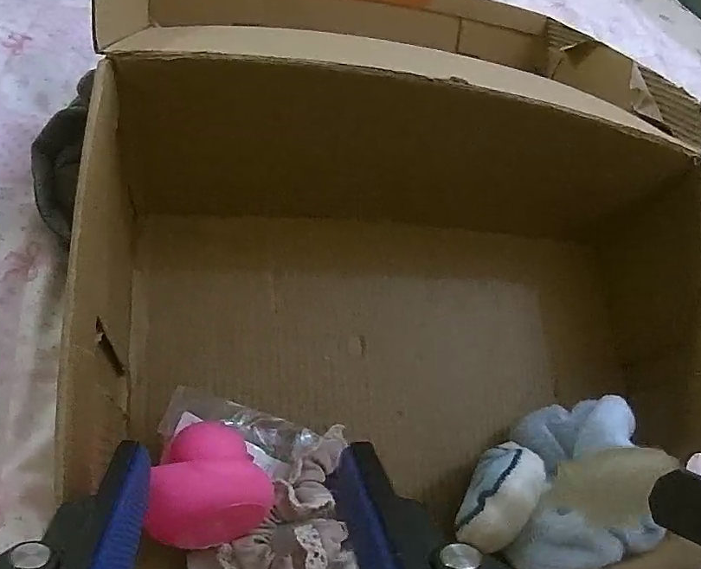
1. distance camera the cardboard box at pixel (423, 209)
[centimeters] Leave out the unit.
26.4
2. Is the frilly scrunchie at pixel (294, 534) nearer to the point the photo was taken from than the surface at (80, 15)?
yes
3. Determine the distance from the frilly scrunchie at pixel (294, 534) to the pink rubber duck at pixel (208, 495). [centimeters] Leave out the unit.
3.7
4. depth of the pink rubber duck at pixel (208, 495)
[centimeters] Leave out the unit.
15.1
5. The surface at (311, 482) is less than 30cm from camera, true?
yes
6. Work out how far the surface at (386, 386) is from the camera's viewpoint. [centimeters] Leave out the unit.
23.8
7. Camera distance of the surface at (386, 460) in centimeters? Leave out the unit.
22.2
